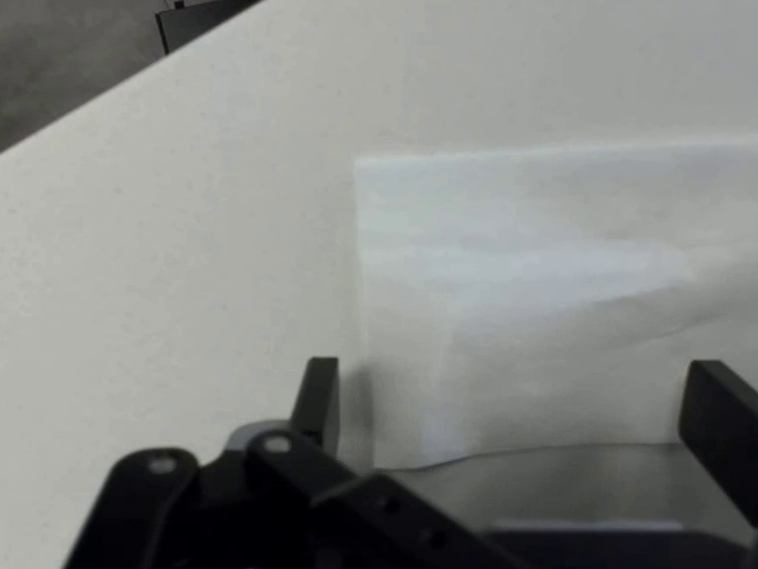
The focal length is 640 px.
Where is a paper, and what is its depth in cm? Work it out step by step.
Position in the image: (576, 267)
Edges: (647, 146), (662, 441)
Apparent size = √((662 − 647)² + (441 − 146)²) = 295 px
Real size ≈ 8.0 cm
Depth = focal length × real size / apparent size = 640 × 8.0 / 295 = 17.4 cm
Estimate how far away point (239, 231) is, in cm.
16.4
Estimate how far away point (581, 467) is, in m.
0.18
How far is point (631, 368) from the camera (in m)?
0.17
